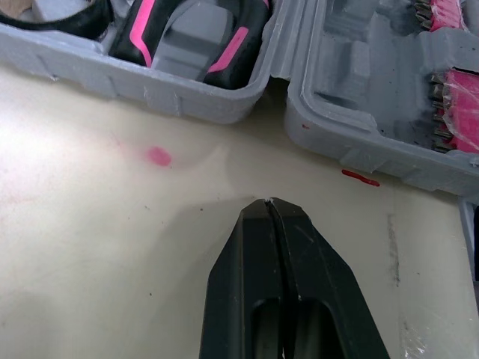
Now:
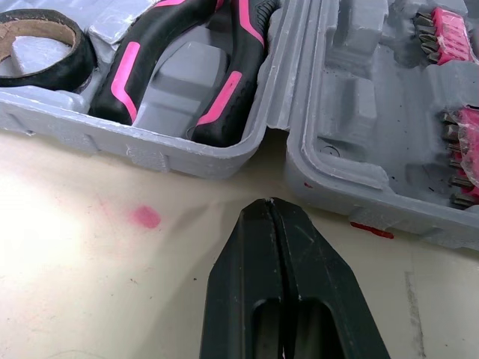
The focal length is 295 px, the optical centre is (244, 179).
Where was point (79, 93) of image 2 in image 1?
[99, 42]
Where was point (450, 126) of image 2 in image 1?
[436, 86]
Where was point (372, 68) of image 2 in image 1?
[369, 34]
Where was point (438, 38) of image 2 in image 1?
[432, 7]
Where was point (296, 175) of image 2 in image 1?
[295, 118]
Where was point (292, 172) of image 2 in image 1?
[291, 116]
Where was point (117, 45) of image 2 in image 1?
[132, 1]
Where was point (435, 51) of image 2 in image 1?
[428, 19]
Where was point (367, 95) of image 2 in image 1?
[362, 56]
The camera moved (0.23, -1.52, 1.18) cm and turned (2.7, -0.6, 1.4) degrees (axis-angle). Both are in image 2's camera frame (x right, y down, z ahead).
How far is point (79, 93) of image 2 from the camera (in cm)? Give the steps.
In image 1: (99, 42)
Lens distortion: small
Corrected for the turn = (99, 42) rotated by (-2.7, 0.6, -1.4) degrees = (103, 63)
Disparity in y = 63 - 93 = -30 px
Pixels from centre = 63 - 179 = -116 px
Depth = (focal length × move down - pixels from centre × move ahead) / disparity = (295 × (-1.52) - (-116) × 1.18) / (-30) = (-448.4 - (-136.88)) / (-30) = -311.52 / (-30) = 10.4 cm
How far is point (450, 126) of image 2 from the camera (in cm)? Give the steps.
In image 1: (436, 86)
Lens distortion: small
Corrected for the turn = (436, 86) rotated by (-2.7, 0.6, -1.4) degrees = (436, 96)
Disparity in y = 96 - 126 = -30 px
Pixels from centre = 96 - 179 = -83 px
Depth = (focal length × move down - pixels from centre × move ahead) / disparity = (295 × (-1.52) - (-83) × 1.18) / (-30) = (-448.4 - (-97.94)) / (-30) = -350.46 / (-30) = 11.7 cm
